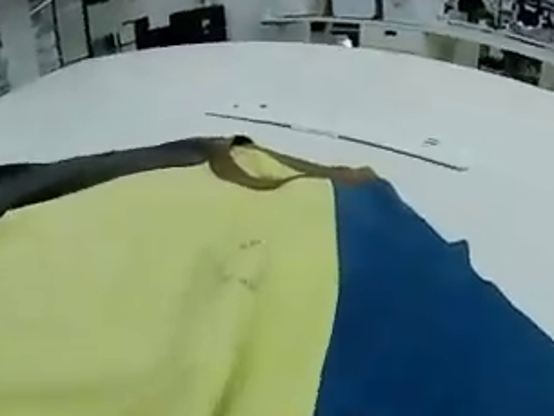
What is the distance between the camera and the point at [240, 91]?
I'd estimate 52.8 cm.
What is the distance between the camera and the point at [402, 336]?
I'd estimate 14.4 cm.
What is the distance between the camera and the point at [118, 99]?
I'd estimate 60.3 cm.
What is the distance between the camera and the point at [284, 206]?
I'd estimate 23.2 cm.
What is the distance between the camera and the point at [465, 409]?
I'd estimate 11.4 cm.
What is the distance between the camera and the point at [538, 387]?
I'd estimate 11.6 cm.
